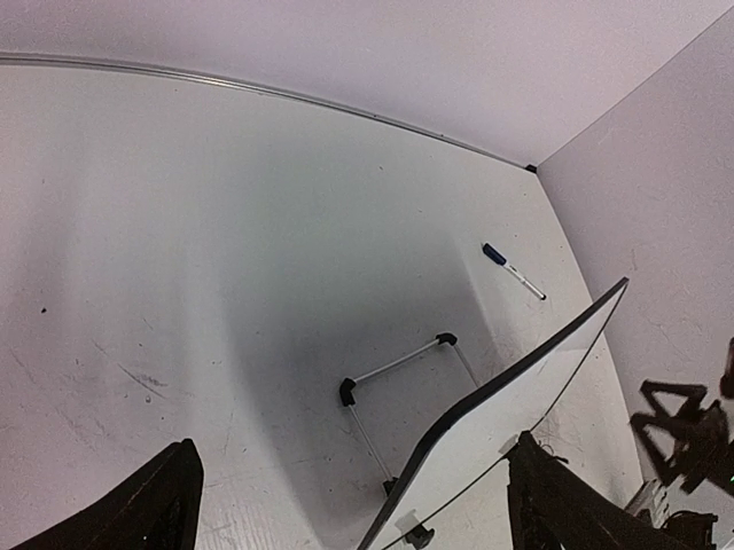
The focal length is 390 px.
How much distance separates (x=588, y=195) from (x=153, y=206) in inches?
31.72

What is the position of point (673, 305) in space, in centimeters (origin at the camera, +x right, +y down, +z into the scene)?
(59.5, 7.0, 56.5)

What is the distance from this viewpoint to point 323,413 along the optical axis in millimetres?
323

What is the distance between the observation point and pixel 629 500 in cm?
48.8

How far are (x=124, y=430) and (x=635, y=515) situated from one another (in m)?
0.757

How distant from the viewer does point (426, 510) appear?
0.843 feet

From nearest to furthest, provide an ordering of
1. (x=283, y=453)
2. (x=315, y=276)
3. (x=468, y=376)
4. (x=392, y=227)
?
1. (x=283, y=453)
2. (x=315, y=276)
3. (x=468, y=376)
4. (x=392, y=227)

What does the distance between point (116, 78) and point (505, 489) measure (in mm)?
659

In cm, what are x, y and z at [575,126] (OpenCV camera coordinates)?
(46.9, -30.4, 71.3)

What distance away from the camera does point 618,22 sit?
1.513 ft

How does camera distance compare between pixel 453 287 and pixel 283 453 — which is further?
pixel 453 287

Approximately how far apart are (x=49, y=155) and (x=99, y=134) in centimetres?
5.7

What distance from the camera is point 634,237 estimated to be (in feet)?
2.106

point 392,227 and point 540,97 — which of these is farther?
point 540,97

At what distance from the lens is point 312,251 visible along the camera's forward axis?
1.299 ft

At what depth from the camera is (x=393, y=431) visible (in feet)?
1.138

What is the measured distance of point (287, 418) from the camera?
0.304 metres

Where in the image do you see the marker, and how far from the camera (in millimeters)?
[512, 269], 566 millimeters
